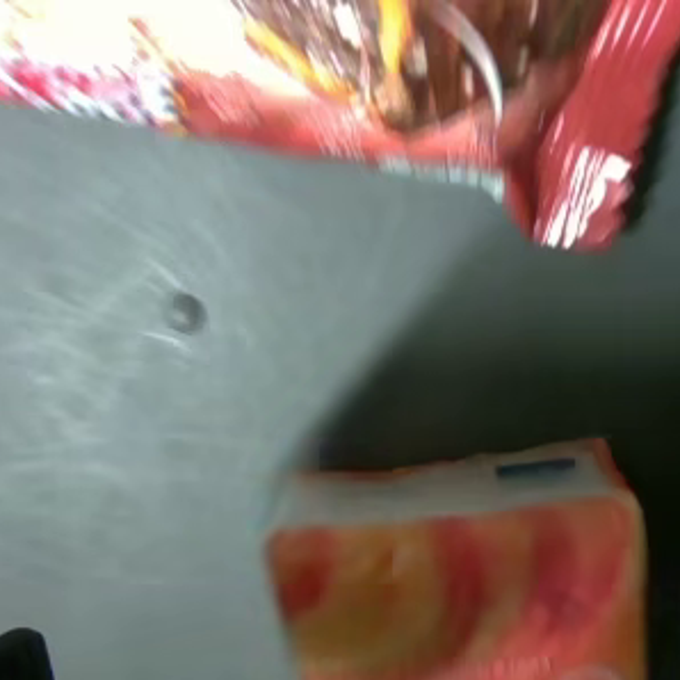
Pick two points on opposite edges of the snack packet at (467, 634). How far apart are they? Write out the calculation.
Real size ≈ 5.0 cm
Opposite edges: (290, 639), (641, 631)
Size in the image = √((641 - 290)² + (639 - 631)²) = 351 px
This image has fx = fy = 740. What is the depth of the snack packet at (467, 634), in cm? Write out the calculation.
Depth = focal length · real size / size in the image = 740 · 5.0 / 351 = 10.5 cm
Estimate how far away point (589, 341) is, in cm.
11.7
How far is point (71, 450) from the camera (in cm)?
13.4
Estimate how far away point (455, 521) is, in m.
0.103
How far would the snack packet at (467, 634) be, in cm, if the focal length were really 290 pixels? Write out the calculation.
Depth = focal length · real size / size in the image = 290 · 5.0 / 351 = 4.1 cm
